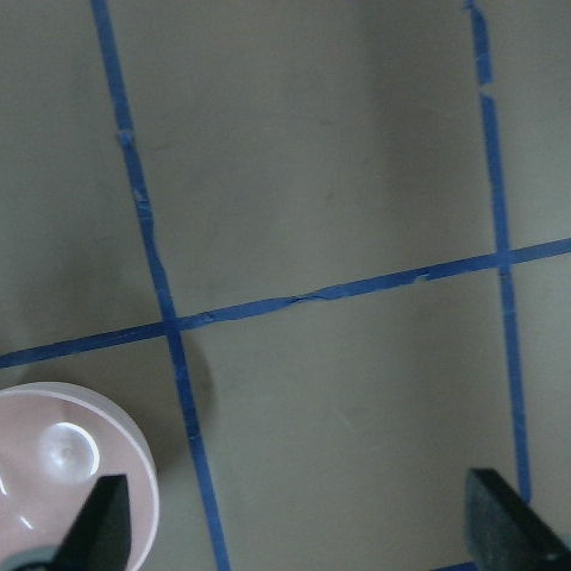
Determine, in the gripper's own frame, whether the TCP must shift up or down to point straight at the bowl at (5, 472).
Down
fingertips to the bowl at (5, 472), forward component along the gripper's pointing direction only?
23.4 cm
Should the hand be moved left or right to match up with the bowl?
Left
